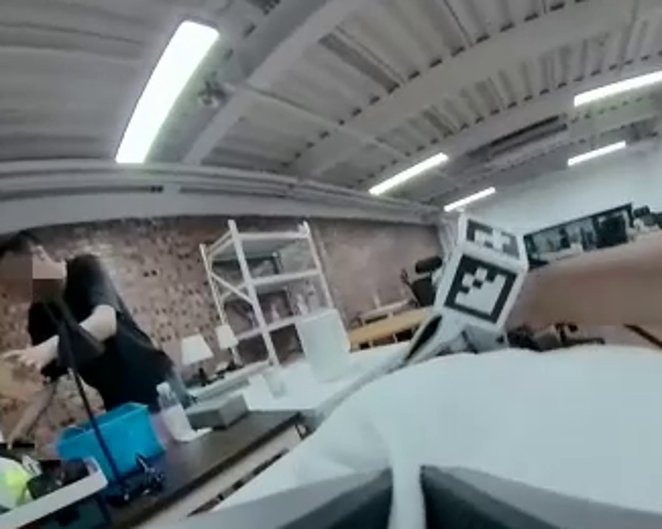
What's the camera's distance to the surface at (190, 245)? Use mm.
It's roughly 3149 millimetres from the lens.
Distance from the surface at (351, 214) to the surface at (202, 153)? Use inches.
About 106.8 inches apart.
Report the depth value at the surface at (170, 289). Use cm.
It's about 285.7 centimetres away.
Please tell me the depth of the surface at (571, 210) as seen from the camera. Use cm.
Looks like 440.8 centimetres.
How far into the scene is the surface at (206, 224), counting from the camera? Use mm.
3353 millimetres.
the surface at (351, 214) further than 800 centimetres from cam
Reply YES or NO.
NO
